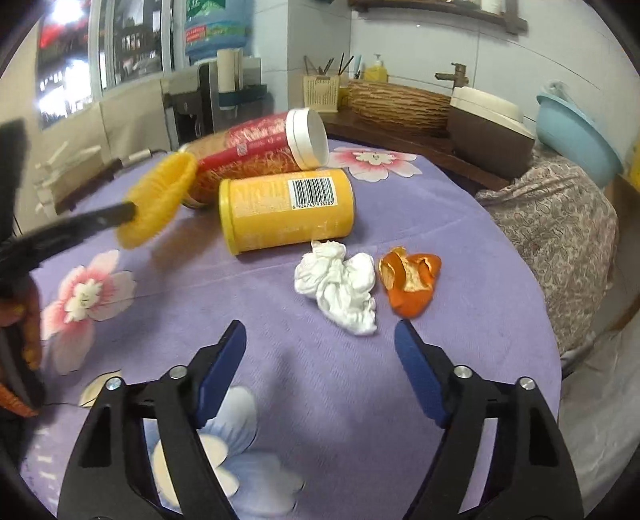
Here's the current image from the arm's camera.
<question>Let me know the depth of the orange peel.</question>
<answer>0.183 m</answer>
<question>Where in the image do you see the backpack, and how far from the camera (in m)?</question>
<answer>Not in the image</answer>
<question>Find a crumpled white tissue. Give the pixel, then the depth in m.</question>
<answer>(x=340, y=288), 0.163 m</answer>
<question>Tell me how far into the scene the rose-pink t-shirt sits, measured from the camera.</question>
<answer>No rose-pink t-shirt visible</answer>
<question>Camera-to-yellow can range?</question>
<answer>0.191 m</answer>
